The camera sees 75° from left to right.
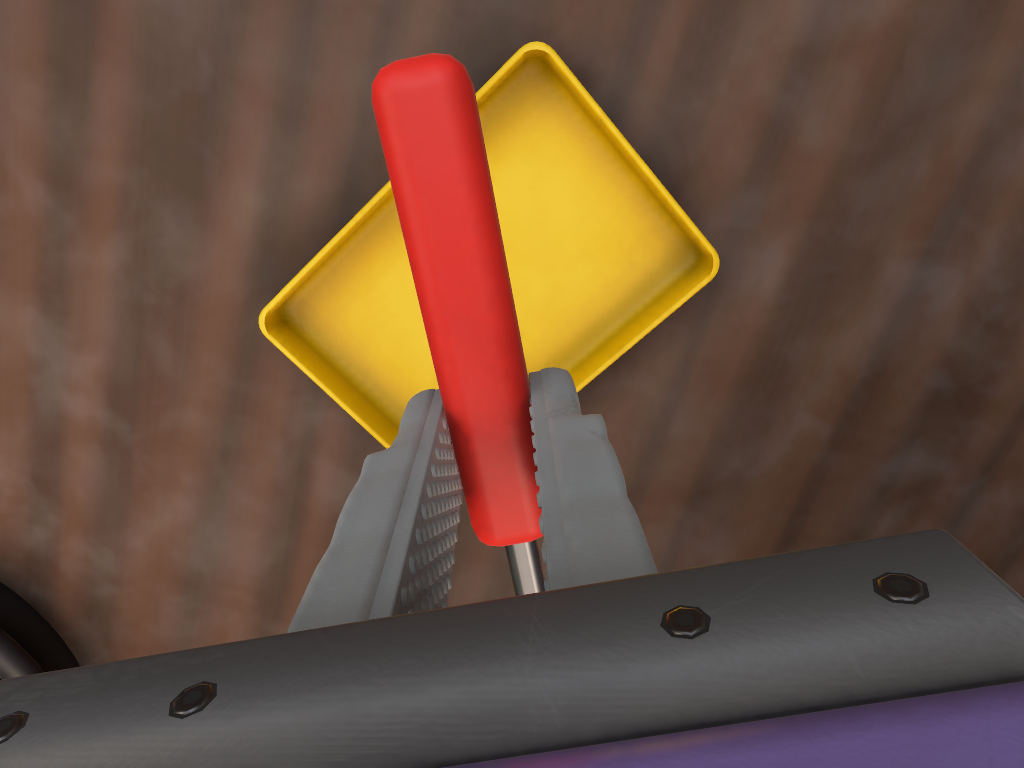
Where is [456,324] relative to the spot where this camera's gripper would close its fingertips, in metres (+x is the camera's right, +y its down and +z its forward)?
(-0.008, -0.023, -0.032)

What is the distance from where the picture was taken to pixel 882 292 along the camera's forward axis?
0.34 metres

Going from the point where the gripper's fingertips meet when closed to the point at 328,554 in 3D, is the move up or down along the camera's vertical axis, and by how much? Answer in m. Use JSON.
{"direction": "down", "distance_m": 0.019}

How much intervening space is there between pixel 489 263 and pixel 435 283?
13 millimetres

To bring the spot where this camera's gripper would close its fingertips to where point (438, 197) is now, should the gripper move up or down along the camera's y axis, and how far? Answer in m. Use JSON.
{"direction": "up", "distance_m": 0.050}

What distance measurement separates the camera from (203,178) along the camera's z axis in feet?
1.04

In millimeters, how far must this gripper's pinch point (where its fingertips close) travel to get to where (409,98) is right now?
85

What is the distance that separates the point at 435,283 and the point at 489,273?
1.2 centimetres

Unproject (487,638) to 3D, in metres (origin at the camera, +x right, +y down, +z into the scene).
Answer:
(-0.003, 0.026, 0.069)

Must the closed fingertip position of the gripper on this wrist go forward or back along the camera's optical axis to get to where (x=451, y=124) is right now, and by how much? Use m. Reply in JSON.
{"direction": "back", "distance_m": 0.046}

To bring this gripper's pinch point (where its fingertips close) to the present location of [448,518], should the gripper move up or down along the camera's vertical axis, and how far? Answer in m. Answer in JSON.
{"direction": "down", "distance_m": 0.019}

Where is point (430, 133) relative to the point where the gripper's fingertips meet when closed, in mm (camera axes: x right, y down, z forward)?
(-13, -62, -45)

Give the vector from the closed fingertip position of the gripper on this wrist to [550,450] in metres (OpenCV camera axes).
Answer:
(0.012, 0.003, -0.052)

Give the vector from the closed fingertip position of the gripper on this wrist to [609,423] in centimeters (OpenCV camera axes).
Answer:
(5.7, 1.2, 17.7)

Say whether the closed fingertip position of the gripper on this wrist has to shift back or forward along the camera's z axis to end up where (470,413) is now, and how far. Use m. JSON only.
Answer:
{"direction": "back", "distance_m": 0.024}

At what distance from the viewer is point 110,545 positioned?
385 mm

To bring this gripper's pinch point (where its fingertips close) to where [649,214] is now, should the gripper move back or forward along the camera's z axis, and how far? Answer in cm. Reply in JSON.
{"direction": "forward", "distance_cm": 13.7}

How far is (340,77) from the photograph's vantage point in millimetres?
304

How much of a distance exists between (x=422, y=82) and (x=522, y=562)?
0.13 meters

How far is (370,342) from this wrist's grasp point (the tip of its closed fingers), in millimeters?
174
